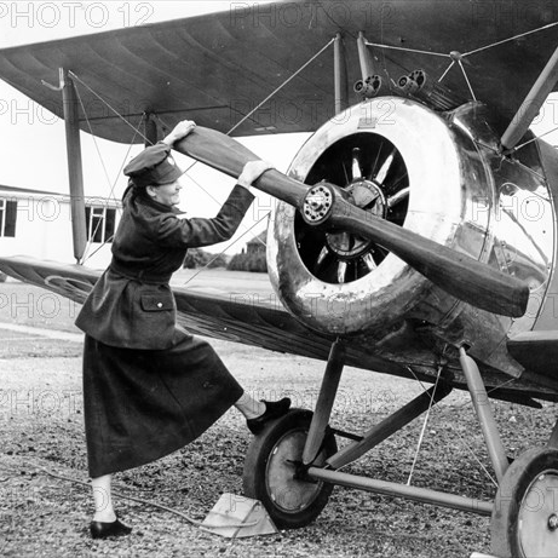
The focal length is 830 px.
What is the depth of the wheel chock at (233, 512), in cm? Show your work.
Opposite edges: (208, 511), (277, 531)
Physical size ≈ 34.0 cm
Apparent size = √((277 − 208)² + (531 − 511)²) = 72 px
Distance = focal length × physical size ÷ apparent size = 830 × 34.0 ÷ 72 = 391.9 cm
